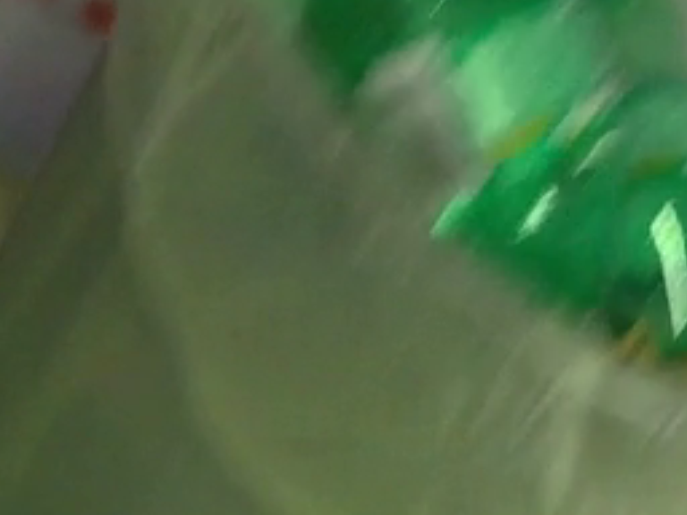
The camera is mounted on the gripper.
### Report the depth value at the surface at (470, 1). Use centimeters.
21.3 cm

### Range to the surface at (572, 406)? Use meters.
0.213 m

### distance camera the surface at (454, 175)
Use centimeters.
21.2 cm

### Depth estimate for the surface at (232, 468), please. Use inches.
11.6 in

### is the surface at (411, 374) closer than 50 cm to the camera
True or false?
true

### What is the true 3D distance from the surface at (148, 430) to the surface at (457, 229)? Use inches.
5.3 in

